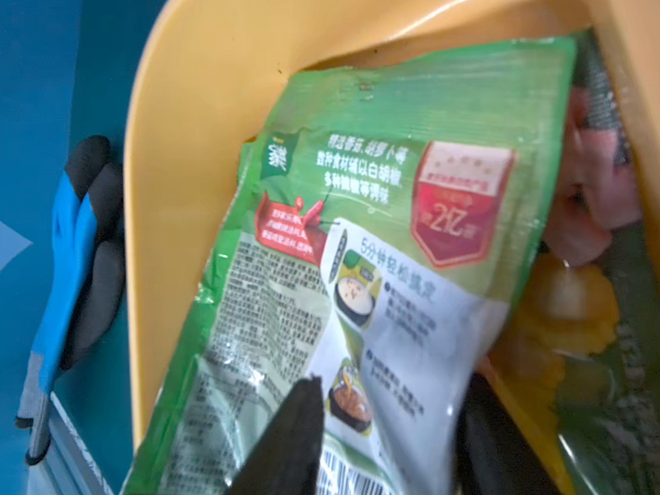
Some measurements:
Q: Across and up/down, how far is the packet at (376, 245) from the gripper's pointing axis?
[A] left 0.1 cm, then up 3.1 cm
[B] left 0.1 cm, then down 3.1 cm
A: [A]
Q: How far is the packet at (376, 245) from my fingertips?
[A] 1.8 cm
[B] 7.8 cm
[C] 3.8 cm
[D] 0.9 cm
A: [C]
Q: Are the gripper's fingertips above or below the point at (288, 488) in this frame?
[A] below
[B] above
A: [B]
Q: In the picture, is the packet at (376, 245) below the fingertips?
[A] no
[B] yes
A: [A]
